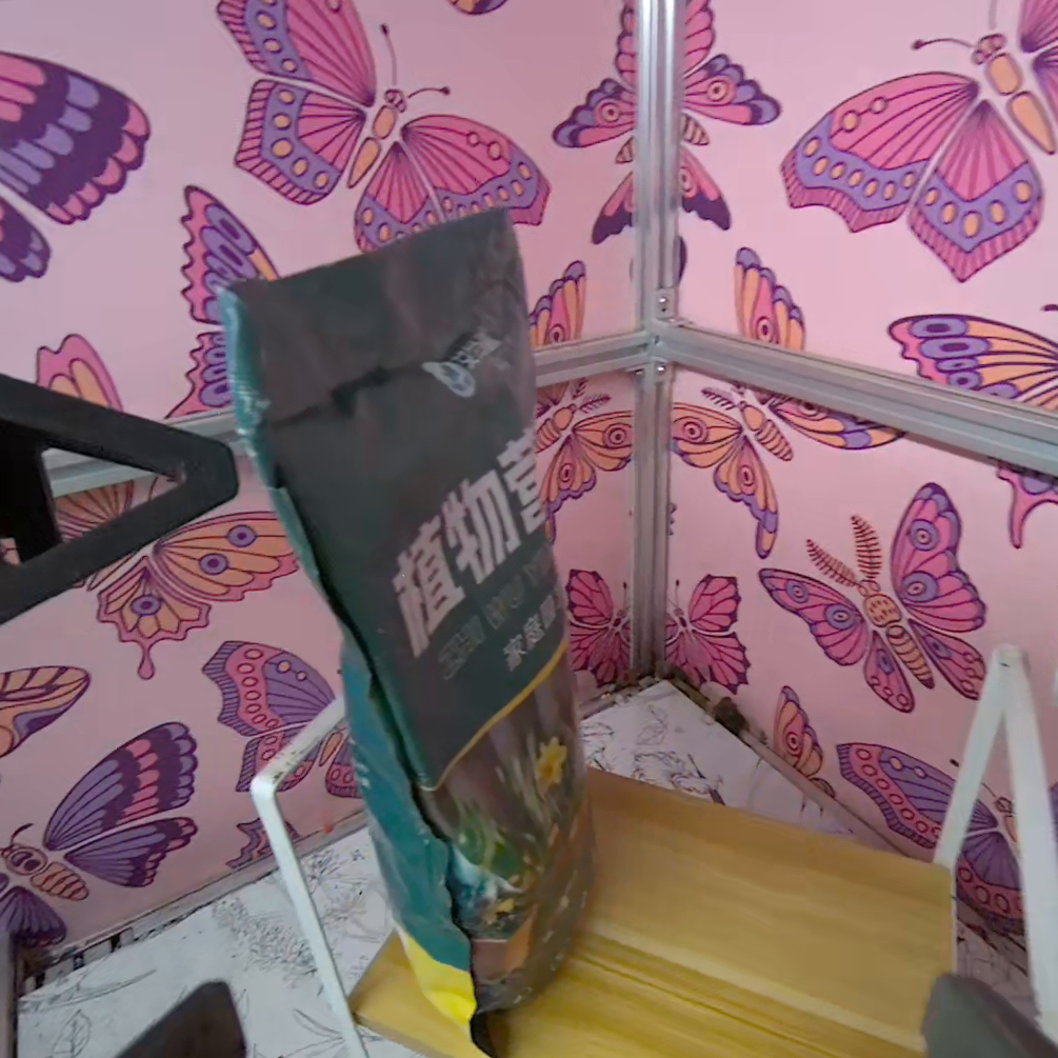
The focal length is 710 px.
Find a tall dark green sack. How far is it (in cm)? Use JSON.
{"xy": [383, 361], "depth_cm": 20.9}
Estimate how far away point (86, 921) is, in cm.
69.1
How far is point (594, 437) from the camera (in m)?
0.776
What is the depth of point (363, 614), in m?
0.198
